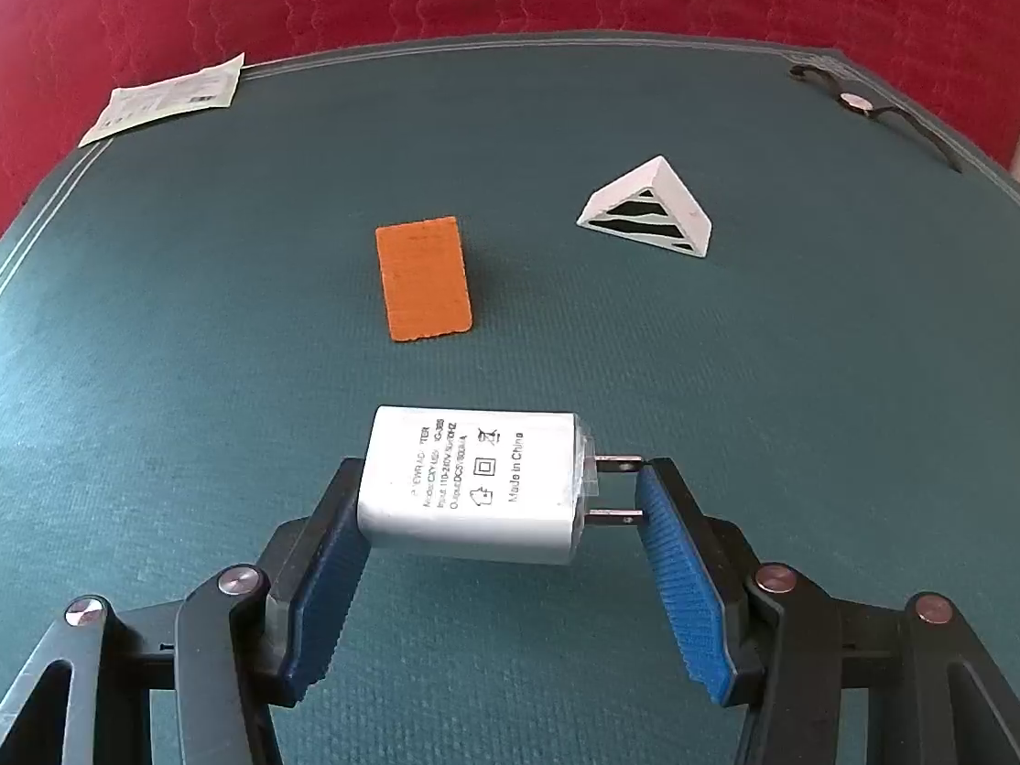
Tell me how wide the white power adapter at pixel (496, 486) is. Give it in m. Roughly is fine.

Around 0.03 m, I'd say.

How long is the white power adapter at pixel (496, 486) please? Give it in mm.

around 45 mm

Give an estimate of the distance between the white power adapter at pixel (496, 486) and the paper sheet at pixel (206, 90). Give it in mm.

The distance is about 436 mm.

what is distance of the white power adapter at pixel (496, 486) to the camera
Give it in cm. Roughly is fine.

Close to 10 cm.

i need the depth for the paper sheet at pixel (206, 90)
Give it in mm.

Estimated at 385 mm.

